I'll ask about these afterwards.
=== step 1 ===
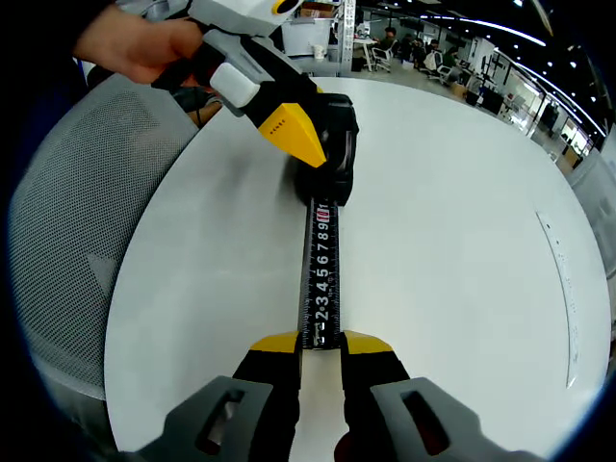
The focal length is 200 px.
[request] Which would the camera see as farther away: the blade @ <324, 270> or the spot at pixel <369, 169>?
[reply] The spot at pixel <369, 169> is the farther one.
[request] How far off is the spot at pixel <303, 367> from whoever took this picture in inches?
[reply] About 4.5 inches.
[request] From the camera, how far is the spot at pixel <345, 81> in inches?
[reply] Roughly 15.6 inches.
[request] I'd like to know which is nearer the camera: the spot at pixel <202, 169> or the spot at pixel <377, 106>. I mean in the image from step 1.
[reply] The spot at pixel <202, 169> is closer to the camera.
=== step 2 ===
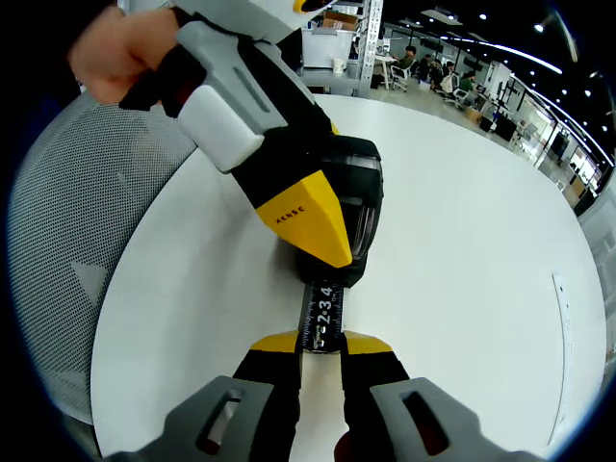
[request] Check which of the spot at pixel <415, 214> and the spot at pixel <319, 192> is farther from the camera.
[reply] Looks like the spot at pixel <415, 214>.
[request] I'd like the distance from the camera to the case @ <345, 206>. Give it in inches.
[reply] The case @ <345, 206> sits about 3.9 inches away.
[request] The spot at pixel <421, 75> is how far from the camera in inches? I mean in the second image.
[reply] It's roughly 138.4 inches from the lens.
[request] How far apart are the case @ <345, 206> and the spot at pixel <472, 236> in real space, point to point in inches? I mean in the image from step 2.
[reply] approx 6.9 inches
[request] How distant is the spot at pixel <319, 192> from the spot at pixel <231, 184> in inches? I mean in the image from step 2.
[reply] 6.4 inches
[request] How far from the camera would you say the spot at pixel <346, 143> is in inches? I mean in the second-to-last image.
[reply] Depth: 5.4 inches.
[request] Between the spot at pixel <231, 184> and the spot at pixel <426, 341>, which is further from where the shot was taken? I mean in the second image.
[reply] the spot at pixel <231, 184>
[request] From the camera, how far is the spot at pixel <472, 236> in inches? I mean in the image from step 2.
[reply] It's 7.0 inches away.
